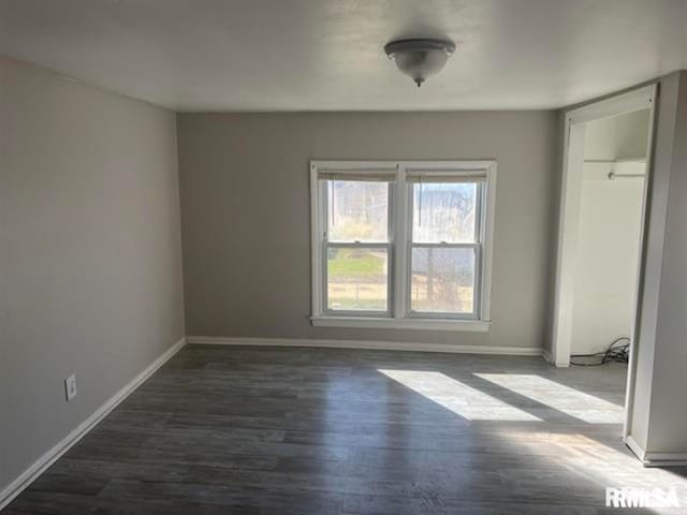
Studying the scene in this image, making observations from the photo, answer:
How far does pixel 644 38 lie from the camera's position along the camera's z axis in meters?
1.90

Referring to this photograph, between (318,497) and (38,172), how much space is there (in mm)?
2238

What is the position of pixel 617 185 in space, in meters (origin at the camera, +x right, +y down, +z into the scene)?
(2.34, -0.62, 4.01)

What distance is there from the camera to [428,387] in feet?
11.8

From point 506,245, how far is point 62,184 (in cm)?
341

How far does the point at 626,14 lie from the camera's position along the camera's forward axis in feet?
5.34

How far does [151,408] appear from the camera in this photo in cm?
328

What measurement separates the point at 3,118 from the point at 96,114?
0.78 metres

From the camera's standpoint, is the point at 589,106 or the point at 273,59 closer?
the point at 273,59

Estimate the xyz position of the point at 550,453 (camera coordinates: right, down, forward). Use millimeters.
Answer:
(1205, 1142, 2740)

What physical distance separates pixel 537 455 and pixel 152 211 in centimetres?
328

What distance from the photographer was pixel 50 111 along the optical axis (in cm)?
260

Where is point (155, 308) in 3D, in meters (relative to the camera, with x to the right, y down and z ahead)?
(-1.58, 0.43, 3.94)

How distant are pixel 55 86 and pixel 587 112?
11.5 ft

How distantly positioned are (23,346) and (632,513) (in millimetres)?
3143

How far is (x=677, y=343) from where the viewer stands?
8.45 ft

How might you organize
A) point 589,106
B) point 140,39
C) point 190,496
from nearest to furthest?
point 140,39, point 190,496, point 589,106

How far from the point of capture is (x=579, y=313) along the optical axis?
13.9ft

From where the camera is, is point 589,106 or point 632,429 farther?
point 589,106

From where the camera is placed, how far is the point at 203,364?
13.3 ft

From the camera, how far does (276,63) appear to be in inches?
93.3

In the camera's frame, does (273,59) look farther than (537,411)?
No

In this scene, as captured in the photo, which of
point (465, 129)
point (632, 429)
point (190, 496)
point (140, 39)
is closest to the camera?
point (140, 39)
